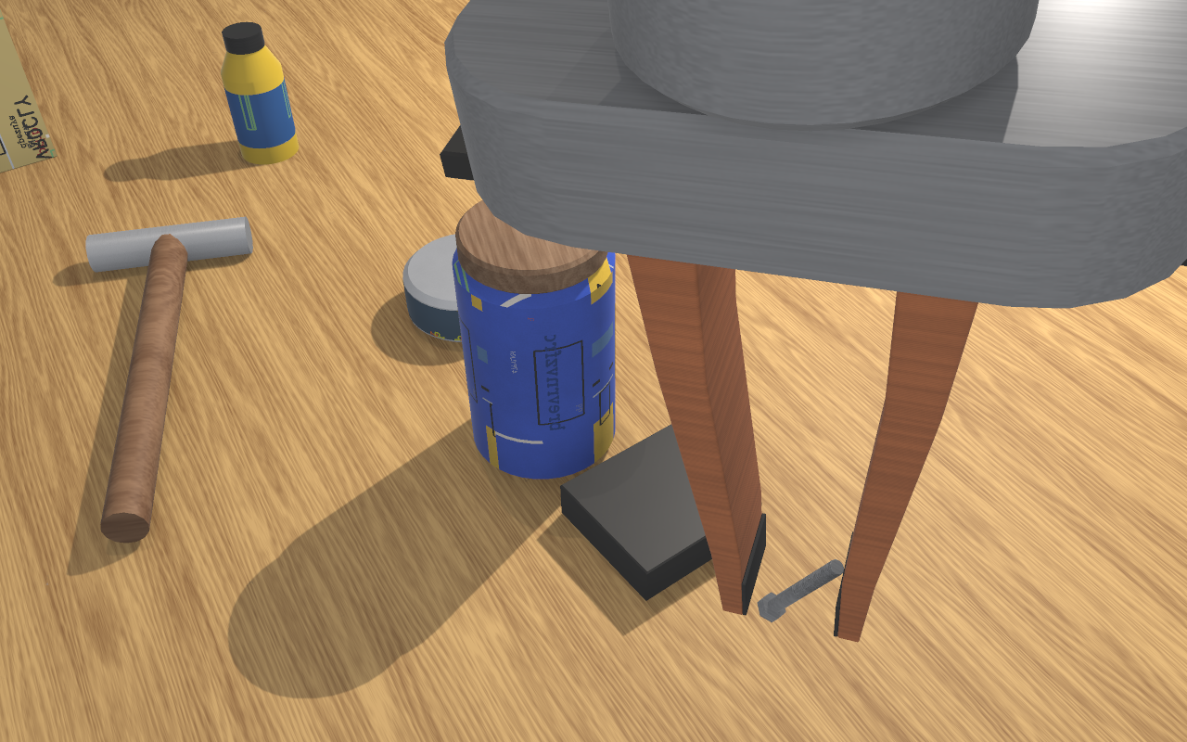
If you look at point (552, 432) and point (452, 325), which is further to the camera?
point (452, 325)

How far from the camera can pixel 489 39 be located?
168mm

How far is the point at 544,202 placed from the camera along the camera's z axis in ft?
0.549

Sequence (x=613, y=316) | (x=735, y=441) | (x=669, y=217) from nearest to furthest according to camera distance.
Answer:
(x=669, y=217) < (x=735, y=441) < (x=613, y=316)

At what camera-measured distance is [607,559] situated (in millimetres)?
587

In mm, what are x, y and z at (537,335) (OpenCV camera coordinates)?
(-28, -18, 555)

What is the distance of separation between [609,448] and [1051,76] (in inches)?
20.36

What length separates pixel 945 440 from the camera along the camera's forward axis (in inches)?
25.70

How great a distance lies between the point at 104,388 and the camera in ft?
2.292

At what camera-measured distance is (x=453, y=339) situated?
0.721m

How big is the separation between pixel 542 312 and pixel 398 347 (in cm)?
20.8

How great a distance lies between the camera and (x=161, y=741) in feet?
1.685

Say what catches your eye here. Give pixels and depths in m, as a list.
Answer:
- bolt [796, 592]: 0.271 m
- bottle [257, 96]: 0.860 m

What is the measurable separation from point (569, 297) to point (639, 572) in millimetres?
145

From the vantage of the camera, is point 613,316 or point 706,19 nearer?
point 706,19

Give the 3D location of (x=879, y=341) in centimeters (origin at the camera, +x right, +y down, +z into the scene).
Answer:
(18.9, -1.9, 72.1)

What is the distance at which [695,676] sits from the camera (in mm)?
535

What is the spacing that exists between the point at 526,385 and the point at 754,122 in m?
0.442
